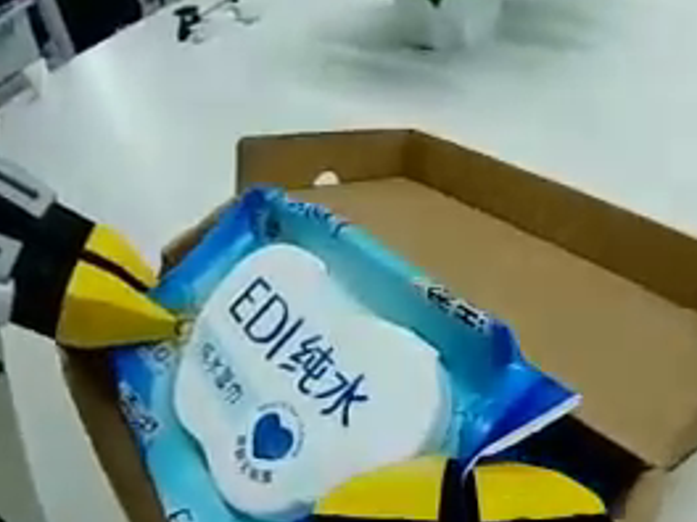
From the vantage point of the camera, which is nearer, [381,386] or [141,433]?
[381,386]

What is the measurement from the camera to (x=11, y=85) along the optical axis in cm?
179.9

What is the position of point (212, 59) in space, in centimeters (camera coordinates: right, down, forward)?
(-25.0, -34.6, 91.7)

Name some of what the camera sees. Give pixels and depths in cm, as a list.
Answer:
- open shoe box [642, 291]: 29.6 cm

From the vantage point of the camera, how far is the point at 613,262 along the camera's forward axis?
313mm

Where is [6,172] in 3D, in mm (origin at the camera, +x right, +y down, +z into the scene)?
(-150, -33, 206)

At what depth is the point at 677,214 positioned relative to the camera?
1.144 ft

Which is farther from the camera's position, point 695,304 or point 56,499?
point 56,499

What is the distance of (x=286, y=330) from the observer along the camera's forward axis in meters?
0.179

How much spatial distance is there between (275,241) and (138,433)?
0.301ft

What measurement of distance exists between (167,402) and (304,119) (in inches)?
18.92

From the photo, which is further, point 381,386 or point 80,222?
point 80,222

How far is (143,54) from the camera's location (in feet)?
3.712

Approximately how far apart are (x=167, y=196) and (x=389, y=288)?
1.571 ft

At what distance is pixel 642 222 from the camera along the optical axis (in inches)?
11.55

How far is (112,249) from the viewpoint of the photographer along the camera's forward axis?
21.7 cm

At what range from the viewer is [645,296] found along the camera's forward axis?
289 mm

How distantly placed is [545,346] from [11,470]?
1777mm
